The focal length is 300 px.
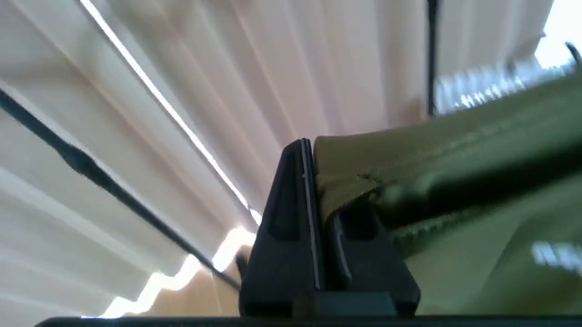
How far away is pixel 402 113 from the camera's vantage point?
3.692ft

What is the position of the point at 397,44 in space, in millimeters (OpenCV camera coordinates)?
(337, -349, 916)

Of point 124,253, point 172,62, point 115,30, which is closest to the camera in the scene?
point 115,30

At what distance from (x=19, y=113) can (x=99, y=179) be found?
0.157 meters

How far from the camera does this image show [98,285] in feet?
3.631

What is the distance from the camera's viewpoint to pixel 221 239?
122.8 centimetres

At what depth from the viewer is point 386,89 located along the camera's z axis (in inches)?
39.62

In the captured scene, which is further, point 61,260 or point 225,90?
point 61,260

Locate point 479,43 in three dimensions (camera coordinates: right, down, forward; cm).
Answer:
(67.8, -40.9, 105.7)

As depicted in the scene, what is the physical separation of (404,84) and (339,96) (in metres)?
0.245

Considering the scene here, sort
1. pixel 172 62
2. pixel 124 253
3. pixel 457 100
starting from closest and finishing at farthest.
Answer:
pixel 172 62 → pixel 457 100 → pixel 124 253

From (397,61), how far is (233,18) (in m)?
0.534

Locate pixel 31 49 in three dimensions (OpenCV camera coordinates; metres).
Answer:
(-0.517, -0.222, 0.614)

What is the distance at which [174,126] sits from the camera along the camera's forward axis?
80.4cm

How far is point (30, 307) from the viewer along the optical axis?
107.7 centimetres

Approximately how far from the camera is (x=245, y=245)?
4.137ft

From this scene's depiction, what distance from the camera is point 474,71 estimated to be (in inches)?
44.57

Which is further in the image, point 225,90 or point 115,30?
point 225,90

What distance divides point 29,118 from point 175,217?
0.632 meters

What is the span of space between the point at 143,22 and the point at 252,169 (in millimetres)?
544

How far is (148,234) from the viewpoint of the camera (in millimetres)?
1071

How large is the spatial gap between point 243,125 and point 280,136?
125mm

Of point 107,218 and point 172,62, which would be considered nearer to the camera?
point 172,62
